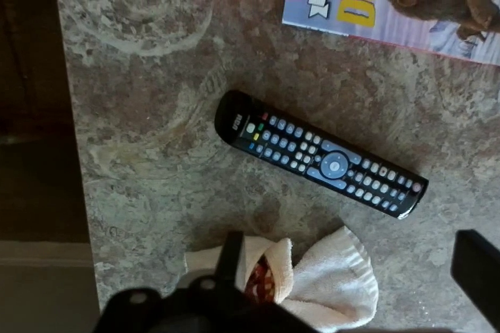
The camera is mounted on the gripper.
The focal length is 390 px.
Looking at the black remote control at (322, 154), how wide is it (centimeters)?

4.6 cm

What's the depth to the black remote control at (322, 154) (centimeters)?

35.3 cm

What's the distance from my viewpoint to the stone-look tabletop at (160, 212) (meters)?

0.397 m

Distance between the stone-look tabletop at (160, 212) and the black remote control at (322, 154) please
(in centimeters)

17.5 cm

